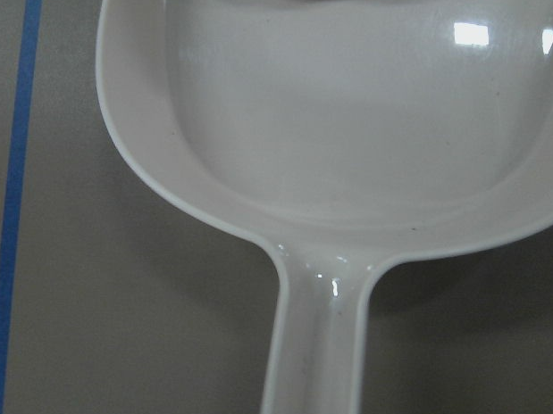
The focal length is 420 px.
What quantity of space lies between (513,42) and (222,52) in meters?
0.146

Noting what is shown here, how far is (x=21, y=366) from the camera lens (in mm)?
223

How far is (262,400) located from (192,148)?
133 mm

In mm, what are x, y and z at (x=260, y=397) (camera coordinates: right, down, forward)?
(-8, 94, 205)

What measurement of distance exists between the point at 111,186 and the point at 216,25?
0.340 ft

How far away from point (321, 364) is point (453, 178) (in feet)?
0.367

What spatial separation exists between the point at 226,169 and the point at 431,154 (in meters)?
0.103

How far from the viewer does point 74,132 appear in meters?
0.231

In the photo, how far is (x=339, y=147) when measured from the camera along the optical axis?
0.210m

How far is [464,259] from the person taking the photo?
0.198 meters

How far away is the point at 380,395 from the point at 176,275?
0.117 meters

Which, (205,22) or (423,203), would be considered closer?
(423,203)

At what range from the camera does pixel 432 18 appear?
208 millimetres

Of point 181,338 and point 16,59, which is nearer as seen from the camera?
point 181,338

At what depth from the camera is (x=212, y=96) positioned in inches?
8.70

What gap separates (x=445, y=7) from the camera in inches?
8.19

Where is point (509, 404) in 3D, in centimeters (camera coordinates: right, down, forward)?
(10.7, 9.1, 18.9)

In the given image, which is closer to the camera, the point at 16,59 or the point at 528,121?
the point at 528,121

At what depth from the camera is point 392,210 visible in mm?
203

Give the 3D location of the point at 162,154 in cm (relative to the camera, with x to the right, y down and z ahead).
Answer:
(-5.5, -2.5, 19.9)

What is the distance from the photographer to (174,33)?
0.227 metres
